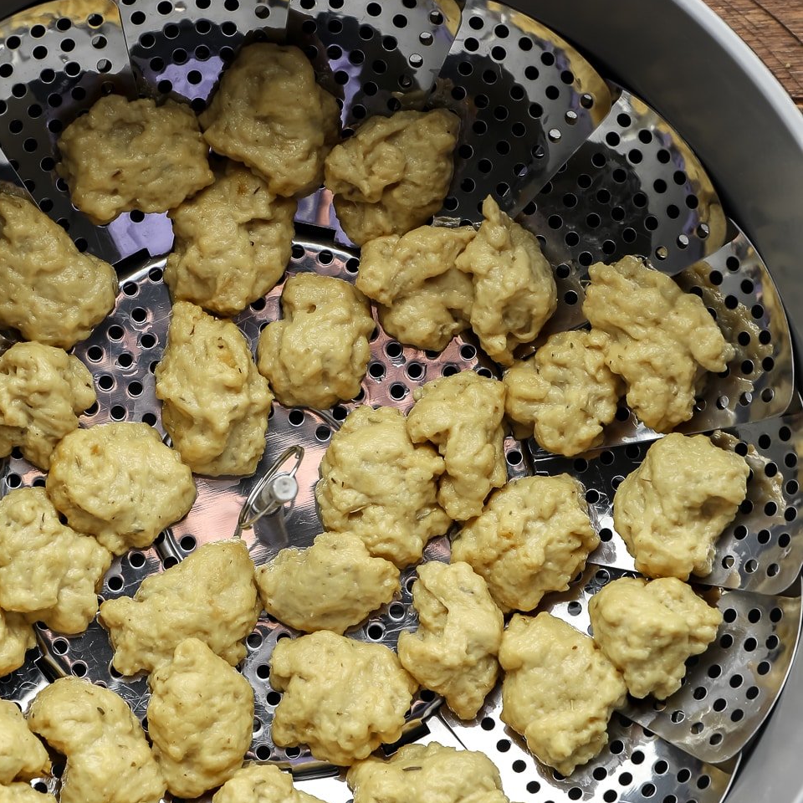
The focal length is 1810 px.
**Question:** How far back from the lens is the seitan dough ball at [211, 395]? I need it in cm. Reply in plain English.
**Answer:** The camera is separated from the seitan dough ball at [211, 395] by 45.7 centimetres.

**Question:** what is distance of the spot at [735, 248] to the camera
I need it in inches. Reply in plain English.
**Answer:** Along the camera's viewing axis, the spot at [735, 248] is 17.2 inches out.

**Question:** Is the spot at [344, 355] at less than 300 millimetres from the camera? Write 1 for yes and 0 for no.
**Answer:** 0

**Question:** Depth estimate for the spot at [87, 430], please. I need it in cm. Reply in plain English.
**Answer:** The spot at [87, 430] appears at a camera distance of 46.5 centimetres.

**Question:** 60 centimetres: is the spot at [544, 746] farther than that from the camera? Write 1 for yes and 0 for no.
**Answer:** 0

